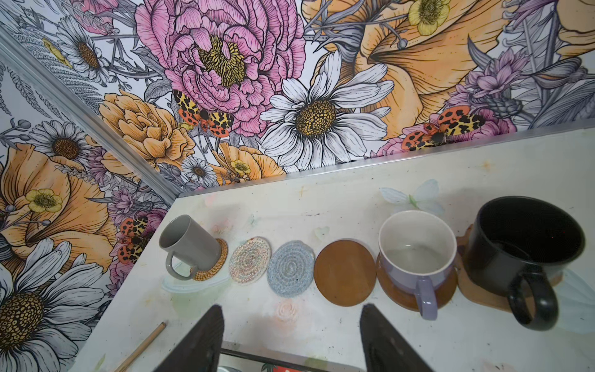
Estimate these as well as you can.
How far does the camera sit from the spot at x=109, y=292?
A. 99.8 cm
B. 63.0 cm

B

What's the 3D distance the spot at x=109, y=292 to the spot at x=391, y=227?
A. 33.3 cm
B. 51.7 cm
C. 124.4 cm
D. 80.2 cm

D

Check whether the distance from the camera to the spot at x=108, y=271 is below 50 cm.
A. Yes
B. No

B

